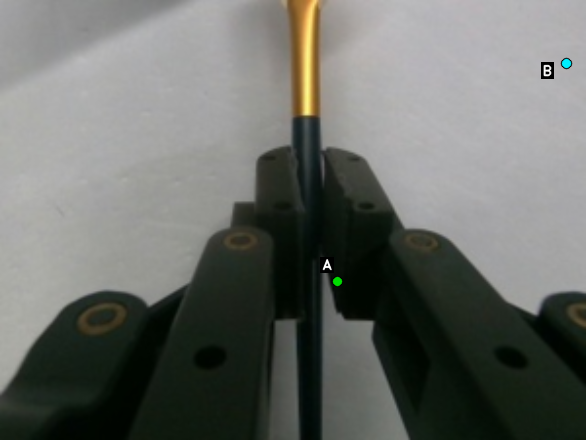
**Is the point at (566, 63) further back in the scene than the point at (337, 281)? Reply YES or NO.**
YES.

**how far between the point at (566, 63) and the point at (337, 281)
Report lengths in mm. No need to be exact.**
115 millimeters.

